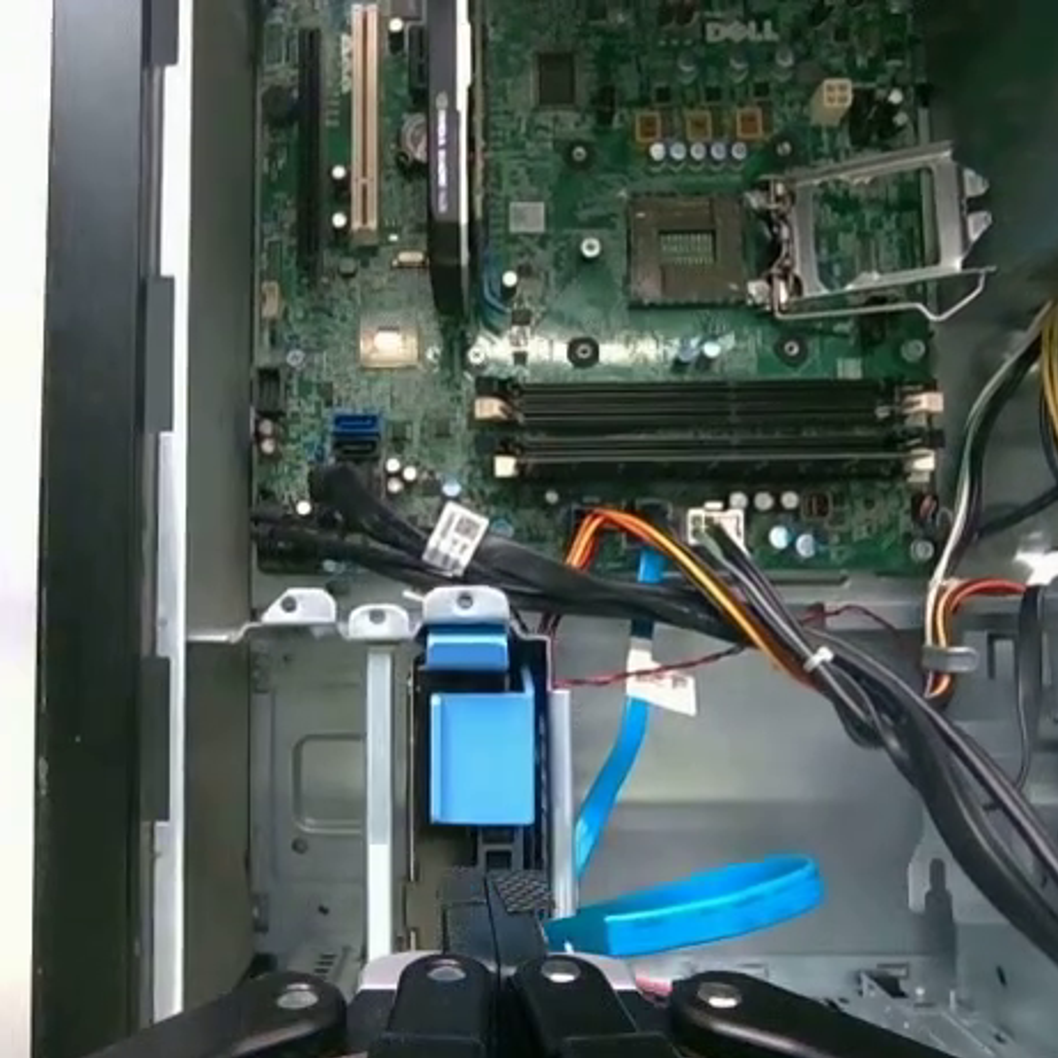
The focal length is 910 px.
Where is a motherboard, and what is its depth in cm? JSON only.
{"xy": [584, 246], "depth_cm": 33.0}
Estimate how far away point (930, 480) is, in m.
0.322
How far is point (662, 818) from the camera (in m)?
0.336
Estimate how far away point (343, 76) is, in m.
0.338
